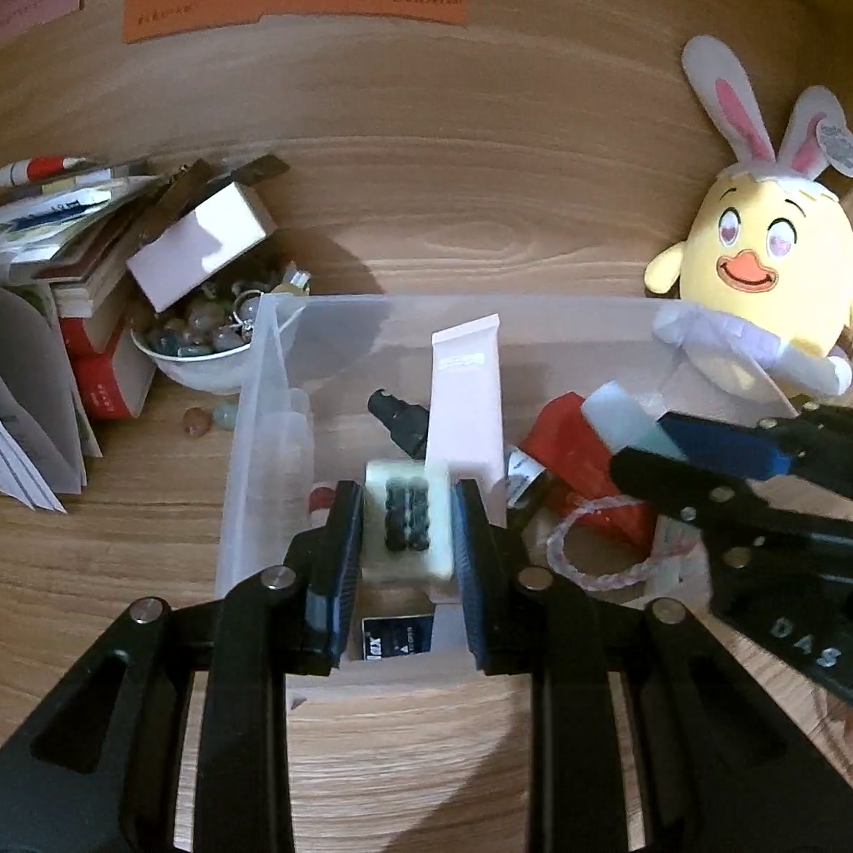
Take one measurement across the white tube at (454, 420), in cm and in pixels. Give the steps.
Actual span ≈ 3.0 cm
Opposite edges: (428, 422), (501, 419)
Apparent span = sqrt((501 - 428)^2 + (422 - 419)^2) = 73 px
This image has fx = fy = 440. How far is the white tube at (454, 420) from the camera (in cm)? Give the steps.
Distance = focal length * actual span / apparent span = 440 * 3.0 / 73 = 18.1 cm
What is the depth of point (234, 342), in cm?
20.7
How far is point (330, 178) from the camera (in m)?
0.257
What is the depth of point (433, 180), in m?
0.270
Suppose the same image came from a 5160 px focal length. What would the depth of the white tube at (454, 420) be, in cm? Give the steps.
Distance = focal length * actual span / apparent span = 5160 * 3.0 / 73 = 212.1 cm
